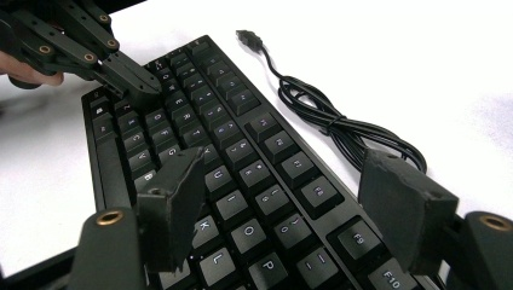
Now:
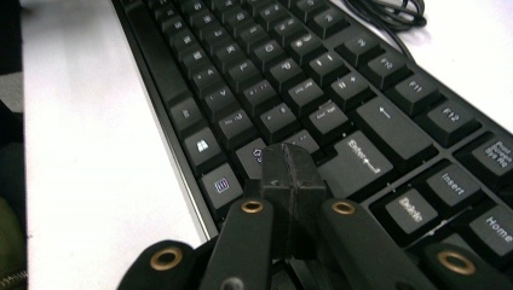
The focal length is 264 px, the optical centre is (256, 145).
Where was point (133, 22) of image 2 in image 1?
[102, 162]
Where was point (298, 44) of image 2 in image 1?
[283, 229]
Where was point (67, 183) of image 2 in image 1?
out of view
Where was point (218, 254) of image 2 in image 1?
on the gripper
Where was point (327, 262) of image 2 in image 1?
on the gripper
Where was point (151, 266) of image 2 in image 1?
on the gripper
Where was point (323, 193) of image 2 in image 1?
on the gripper
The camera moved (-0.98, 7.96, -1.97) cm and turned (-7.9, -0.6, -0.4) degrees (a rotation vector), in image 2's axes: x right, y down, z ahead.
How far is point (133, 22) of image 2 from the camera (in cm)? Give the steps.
In image 1: (102, 162)
Lens distortion: small
With the camera's turn undone = (102, 162) rotated by (7.9, 0.6, 0.4) degrees = (106, 124)
Shift in y = 124 − 22 = 102 px
Pixels from centre = 124 − 145 = -21 px
Depth = (focal length × move down − pixels from centre × move ahead) ÷ shift = (264 × 7.96 − (-21) × (-1.97)) ÷ 102 = (2101.44 − 41.37) ÷ 102 = 2060.07 ÷ 102 = 20.2 cm
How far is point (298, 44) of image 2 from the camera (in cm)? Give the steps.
In image 1: (283, 229)
Lens distortion: small
With the camera's turn undone = (283, 229) rotated by (7.9, 0.6, 0.4) degrees = (284, 191)
Shift in y = 191 − 44 = 147 px
Pixels from centre = 191 − 145 = 46 px
Depth = (focal length × move down − pixels from centre × move ahead) ÷ shift = (264 × 7.96 − 46 × (-1.97)) ÷ 147 = (2101.44 − (-90.62)) ÷ 147 = 2192.06 ÷ 147 = 14.9 cm
